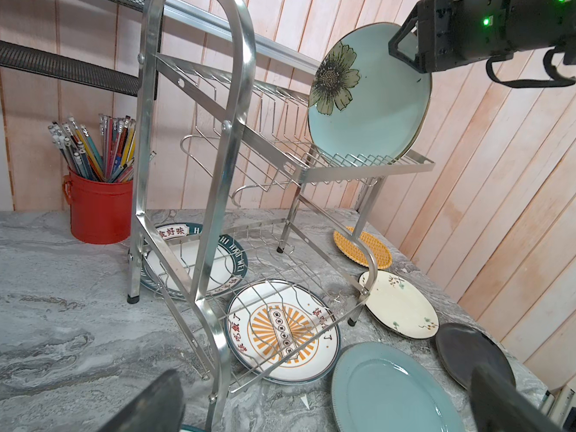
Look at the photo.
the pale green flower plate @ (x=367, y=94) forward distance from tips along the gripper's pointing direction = 17 in.
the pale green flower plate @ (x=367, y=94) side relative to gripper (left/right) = Right.
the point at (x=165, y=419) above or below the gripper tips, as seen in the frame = Below.
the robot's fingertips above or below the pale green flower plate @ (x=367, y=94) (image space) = Below.
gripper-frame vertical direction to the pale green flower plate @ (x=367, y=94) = Up.
